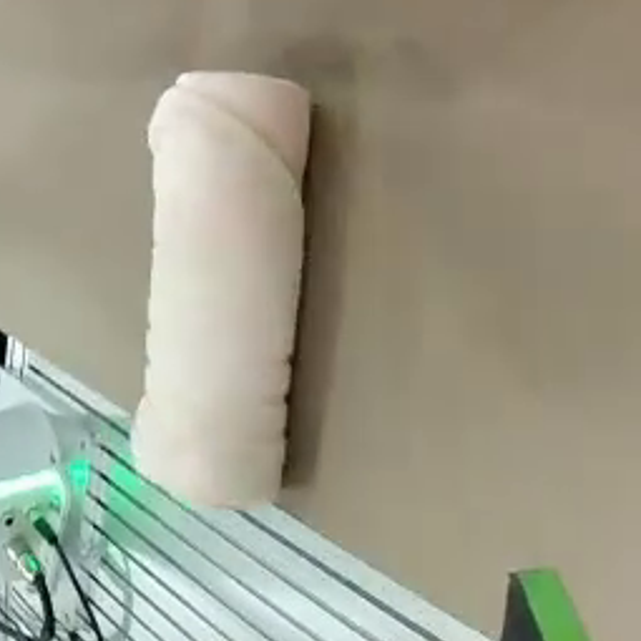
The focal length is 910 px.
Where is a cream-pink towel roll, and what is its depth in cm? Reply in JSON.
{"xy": [224, 285], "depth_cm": 42.9}
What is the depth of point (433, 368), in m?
0.404
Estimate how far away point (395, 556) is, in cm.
42.8
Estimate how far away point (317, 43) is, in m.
0.448
